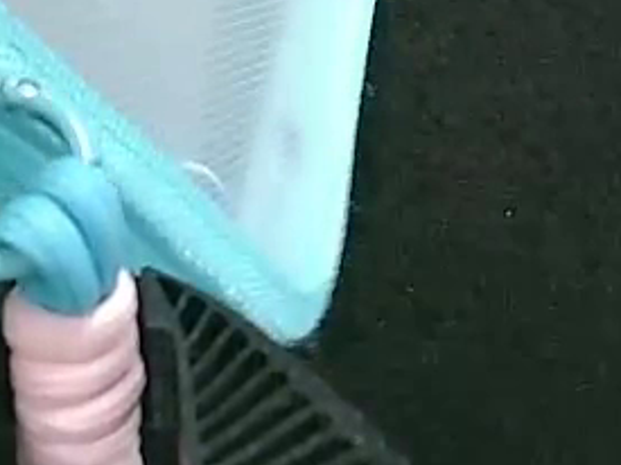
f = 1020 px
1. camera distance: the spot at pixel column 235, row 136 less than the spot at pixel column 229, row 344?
No
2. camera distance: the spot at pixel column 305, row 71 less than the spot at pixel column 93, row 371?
No
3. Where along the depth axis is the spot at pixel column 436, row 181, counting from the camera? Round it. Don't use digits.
Twenty-five centimetres
